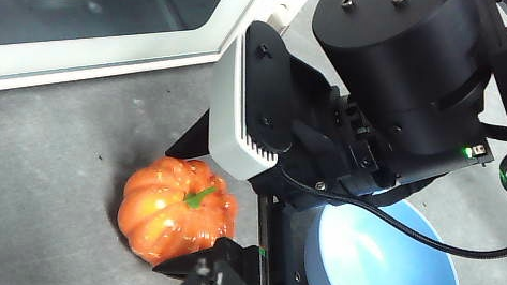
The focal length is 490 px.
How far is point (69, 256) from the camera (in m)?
0.326
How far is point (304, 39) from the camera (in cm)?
57.4
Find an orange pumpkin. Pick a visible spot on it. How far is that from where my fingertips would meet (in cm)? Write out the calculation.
Where the fingertips would meet: pixel (216, 277), depth ≈ 12.3 cm
Orange pumpkin: pixel (177, 208), depth ≈ 32.7 cm
Ahead = object depth - fingertip depth = 32.7 - 12.3 = 20.4 cm
Right of the fingertips ≈ -2.5 cm
Down from the fingertips ≈ 0.3 cm
Distance = √(ahead² + right² + down²) = √(20.4² + (-2.5)² + 0.3²) = 20.6 cm
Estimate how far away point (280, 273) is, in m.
0.273
